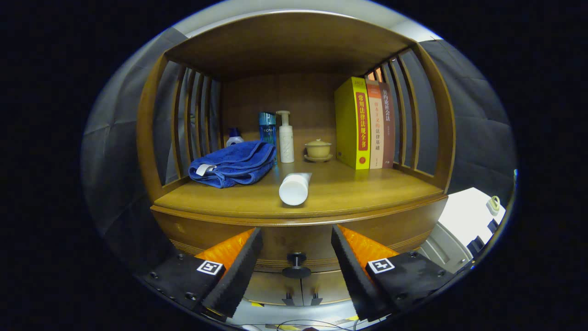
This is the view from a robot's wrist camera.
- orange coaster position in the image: Not in view.
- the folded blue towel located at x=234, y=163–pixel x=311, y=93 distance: 40.3 cm.
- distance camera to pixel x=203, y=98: 36.4 cm.
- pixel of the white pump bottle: x=285, y=137
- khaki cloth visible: N.
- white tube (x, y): x=294, y=187
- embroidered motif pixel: No embroidered motif visible.
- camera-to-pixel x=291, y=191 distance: 18.2 cm.
